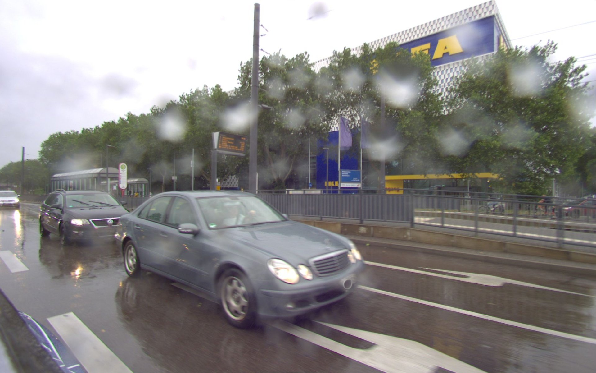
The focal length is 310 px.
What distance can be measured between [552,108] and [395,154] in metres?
14.8

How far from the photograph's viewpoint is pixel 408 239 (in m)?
7.64

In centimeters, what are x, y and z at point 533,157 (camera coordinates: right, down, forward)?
(2256, -251, 2908)

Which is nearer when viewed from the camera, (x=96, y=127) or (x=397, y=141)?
(x=397, y=141)

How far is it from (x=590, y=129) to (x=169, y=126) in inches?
2332

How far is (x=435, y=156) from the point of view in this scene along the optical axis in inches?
1520

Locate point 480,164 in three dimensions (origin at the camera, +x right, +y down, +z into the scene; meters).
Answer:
(20.12, -2.14, 33.22)

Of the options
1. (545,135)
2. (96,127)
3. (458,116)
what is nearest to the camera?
(545,135)

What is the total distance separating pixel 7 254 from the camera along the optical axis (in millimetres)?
7333

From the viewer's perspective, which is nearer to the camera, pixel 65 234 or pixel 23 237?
pixel 65 234

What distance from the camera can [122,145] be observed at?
6456cm

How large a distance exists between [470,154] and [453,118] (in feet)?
19.2

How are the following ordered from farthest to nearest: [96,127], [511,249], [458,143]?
[96,127] > [458,143] > [511,249]

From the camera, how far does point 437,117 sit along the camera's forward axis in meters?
38.8

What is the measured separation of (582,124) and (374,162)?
73.1 ft

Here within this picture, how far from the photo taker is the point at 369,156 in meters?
41.9

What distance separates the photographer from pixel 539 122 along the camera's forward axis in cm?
2818

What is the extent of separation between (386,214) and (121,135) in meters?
73.8

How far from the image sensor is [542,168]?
28.9m

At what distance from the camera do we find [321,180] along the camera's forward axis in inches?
2802

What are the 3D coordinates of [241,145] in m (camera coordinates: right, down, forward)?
(-2.49, -1.86, 14.88)

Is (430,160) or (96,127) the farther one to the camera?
(96,127)

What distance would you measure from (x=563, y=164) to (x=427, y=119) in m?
13.7
